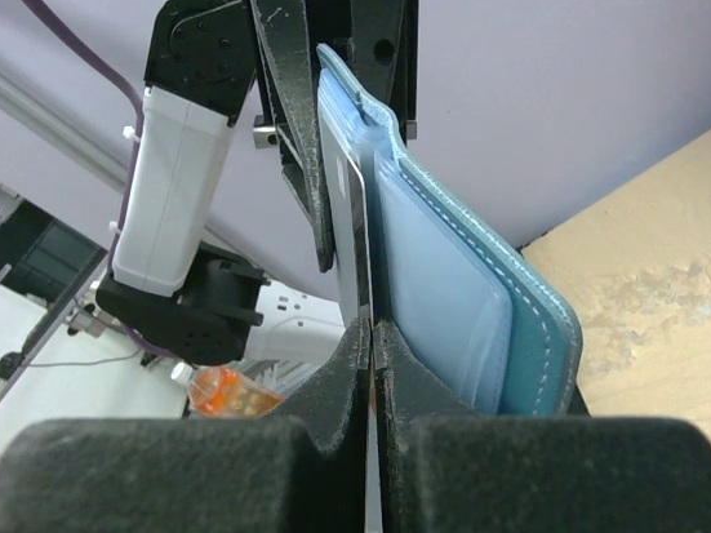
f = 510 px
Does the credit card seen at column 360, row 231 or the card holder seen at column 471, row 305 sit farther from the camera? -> The credit card lies farther out.
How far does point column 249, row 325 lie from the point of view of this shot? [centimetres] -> It's about 44.6 cm away.
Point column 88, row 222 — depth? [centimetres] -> Point column 88, row 222 sits about 97.1 cm away.
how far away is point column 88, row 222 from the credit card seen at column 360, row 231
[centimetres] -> The distance is about 97.7 cm.
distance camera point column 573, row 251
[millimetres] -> It's roughly 667 mm from the lens.
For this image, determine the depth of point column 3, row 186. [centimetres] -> Roughly 99.1 cm.
